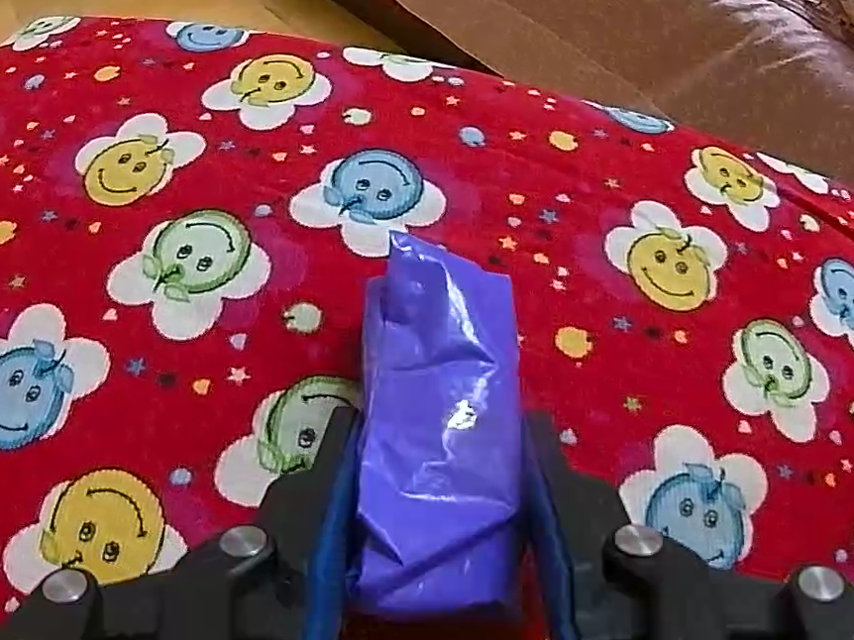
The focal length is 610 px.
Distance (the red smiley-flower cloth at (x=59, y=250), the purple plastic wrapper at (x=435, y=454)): 117 mm
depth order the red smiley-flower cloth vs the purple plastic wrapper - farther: the red smiley-flower cloth
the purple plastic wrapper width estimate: 28 mm
